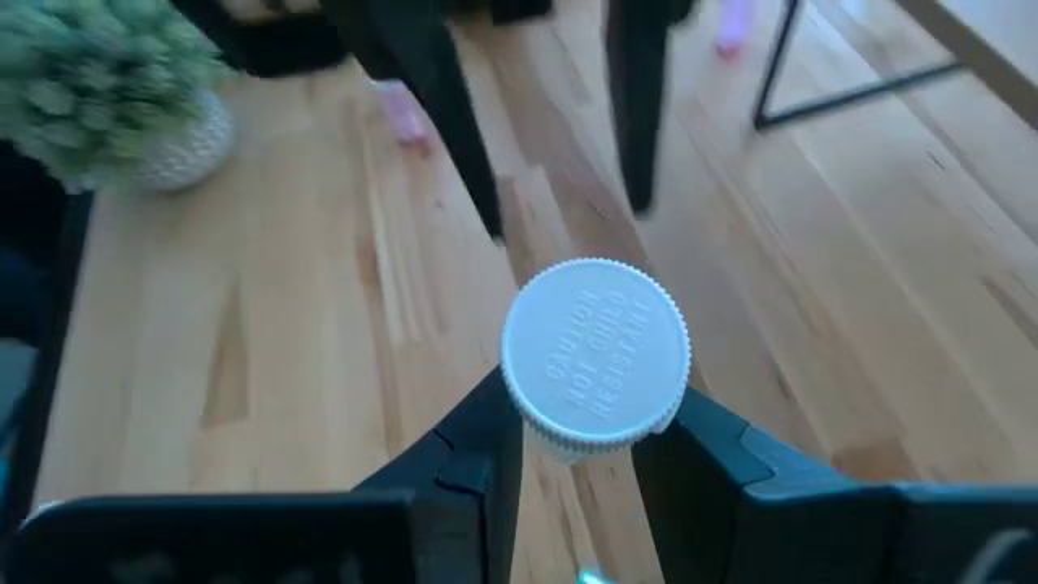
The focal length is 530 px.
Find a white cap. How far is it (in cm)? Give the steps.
Pixel: (596, 347)
Edges: (557, 265), (633, 442)
Apparent size = sqrt((633 - 557)**2 + (442 - 265)**2) = 193 px
Real size ~ 2.6 cm
Distance from the camera = focal length * real size / apparent size = 530 * 2.6 / 193 = 7.1 cm
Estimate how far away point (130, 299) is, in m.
0.38
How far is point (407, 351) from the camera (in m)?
0.33
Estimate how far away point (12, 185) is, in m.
0.48
